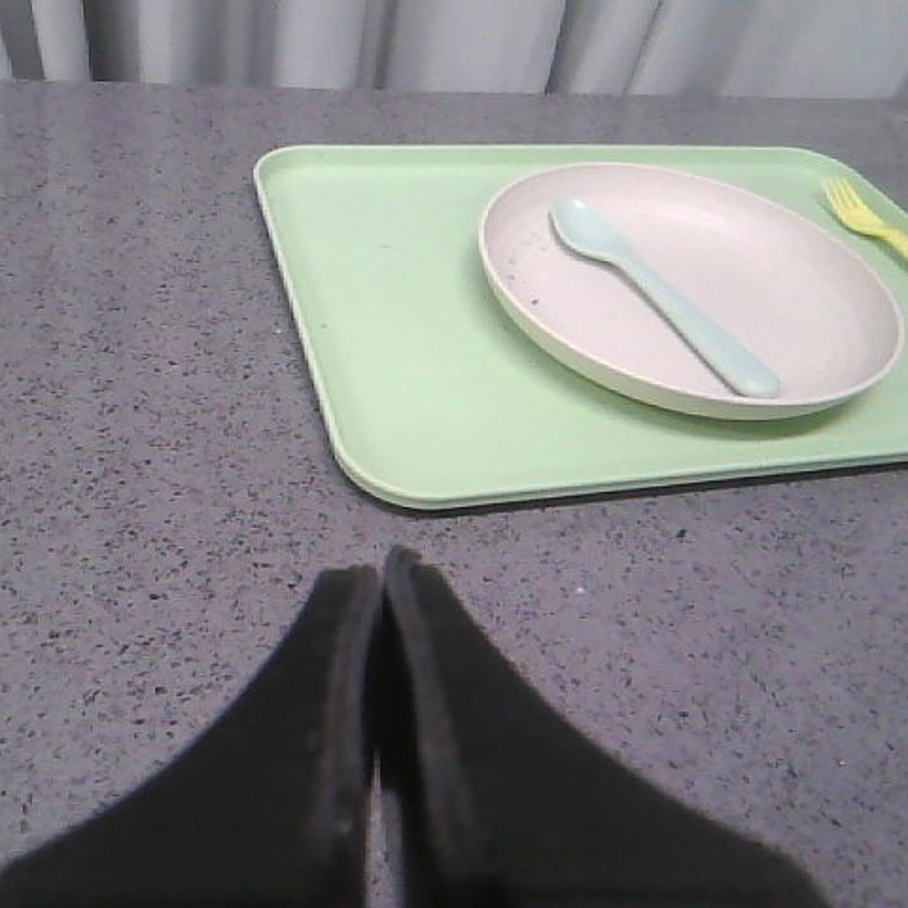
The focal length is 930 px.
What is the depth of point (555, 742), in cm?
7.7
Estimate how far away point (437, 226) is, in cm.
49.4
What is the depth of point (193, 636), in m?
0.29
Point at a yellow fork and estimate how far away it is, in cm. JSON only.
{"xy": [844, 199], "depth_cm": 56.7}
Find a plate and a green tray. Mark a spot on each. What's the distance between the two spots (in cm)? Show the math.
Plate: pixel (782, 284), depth ≈ 47.7 cm
Green tray: pixel (449, 411), depth ≈ 38.6 cm
Gap across the image ≈ 18.8 cm
Depth gap = 47.7 - 38.6 = 9.1 cm
Distance = sqrt(gap across the image^2 + depth gap^2) = sqrt(18.8^2 + 9.1^2) = 20.9 cm
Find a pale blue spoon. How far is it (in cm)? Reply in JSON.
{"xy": [579, 226], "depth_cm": 48.6}
